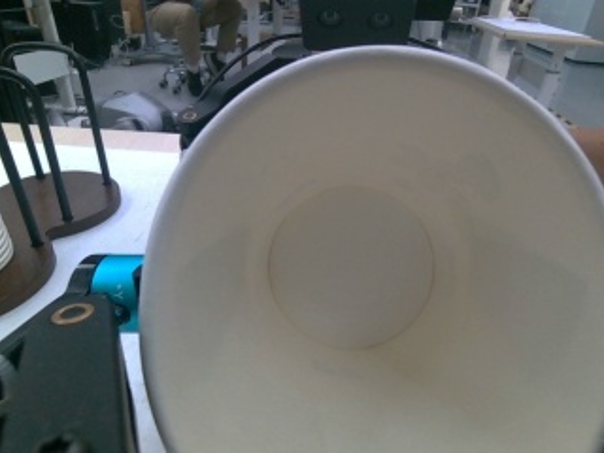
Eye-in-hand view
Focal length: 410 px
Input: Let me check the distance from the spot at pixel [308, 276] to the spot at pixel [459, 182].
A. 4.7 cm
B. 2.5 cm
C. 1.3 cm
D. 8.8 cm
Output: A. 4.7 cm
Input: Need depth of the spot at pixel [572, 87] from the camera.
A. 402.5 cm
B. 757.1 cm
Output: A. 402.5 cm
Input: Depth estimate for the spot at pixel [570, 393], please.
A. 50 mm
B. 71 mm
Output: B. 71 mm
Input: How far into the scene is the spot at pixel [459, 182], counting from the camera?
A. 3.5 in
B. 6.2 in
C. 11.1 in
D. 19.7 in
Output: A. 3.5 in
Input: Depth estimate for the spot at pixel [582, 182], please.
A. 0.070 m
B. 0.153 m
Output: A. 0.070 m
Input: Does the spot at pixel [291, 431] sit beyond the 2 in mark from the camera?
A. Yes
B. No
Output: A. Yes
